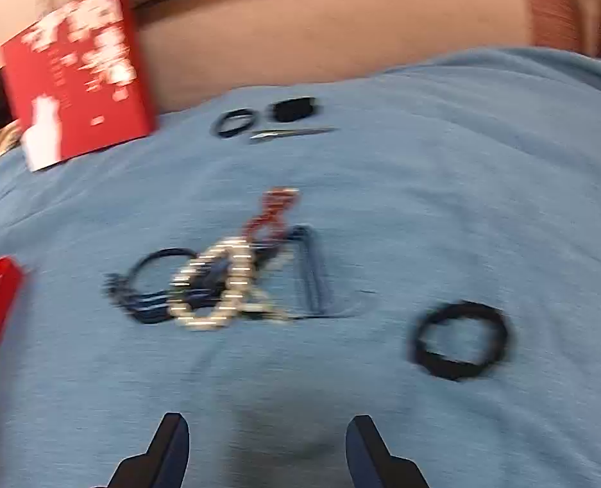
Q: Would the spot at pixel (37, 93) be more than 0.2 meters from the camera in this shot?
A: Yes
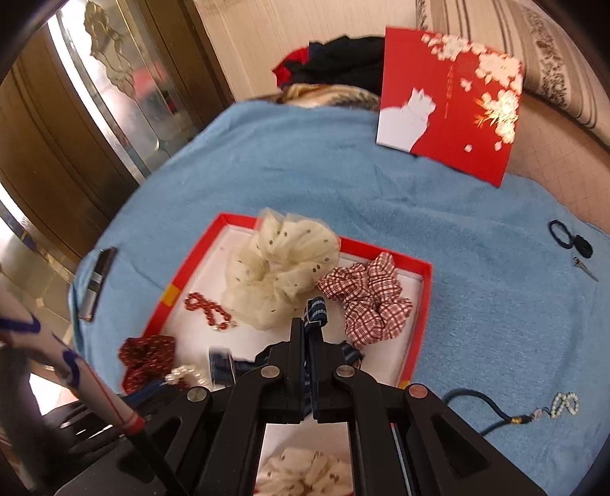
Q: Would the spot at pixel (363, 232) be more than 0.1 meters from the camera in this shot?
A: Yes
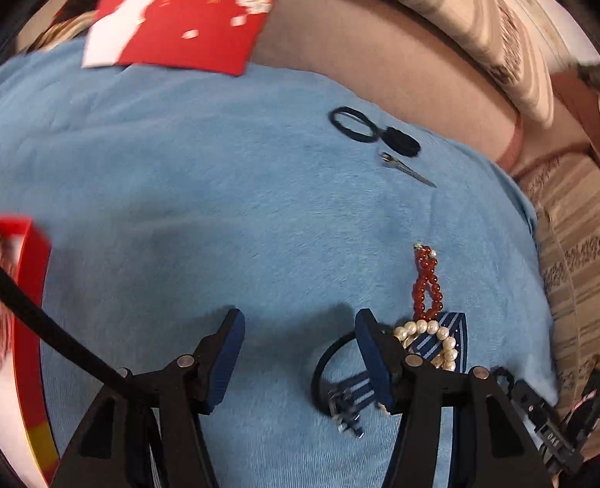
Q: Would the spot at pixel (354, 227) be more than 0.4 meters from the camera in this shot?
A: No
